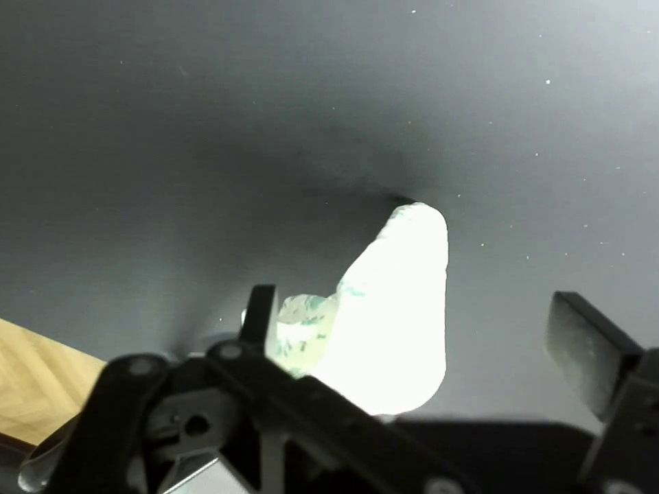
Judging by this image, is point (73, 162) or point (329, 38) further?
point (73, 162)

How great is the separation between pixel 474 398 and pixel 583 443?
1.738ft

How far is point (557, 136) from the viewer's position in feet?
1.417

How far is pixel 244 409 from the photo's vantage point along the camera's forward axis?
0.103 metres

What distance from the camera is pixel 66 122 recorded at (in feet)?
1.504

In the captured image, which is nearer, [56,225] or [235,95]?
[235,95]

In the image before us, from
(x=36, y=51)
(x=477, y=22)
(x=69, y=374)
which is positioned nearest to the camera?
(x=477, y=22)

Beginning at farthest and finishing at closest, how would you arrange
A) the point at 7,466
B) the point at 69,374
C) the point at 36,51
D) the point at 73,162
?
1. the point at 7,466
2. the point at 69,374
3. the point at 73,162
4. the point at 36,51

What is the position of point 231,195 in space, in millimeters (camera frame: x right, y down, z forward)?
(-94, -50, 480)

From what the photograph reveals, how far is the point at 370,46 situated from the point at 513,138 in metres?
0.145

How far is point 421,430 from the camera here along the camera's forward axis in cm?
9.2

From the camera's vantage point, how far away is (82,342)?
588 millimetres

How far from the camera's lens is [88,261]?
53.1 centimetres

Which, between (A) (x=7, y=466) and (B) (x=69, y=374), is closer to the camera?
(B) (x=69, y=374)

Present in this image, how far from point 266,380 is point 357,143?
0.367m

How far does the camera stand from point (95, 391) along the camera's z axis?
9.6cm

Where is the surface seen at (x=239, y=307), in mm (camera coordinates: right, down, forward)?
(-97, 65, 544)

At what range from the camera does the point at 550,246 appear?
0.483m

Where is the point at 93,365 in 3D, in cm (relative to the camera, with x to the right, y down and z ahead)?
(-84.4, 42.4, 178.6)

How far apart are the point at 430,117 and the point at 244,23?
0.563ft

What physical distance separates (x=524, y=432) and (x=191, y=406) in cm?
6.8

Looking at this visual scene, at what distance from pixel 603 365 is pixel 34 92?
491 millimetres

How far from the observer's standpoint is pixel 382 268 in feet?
1.025
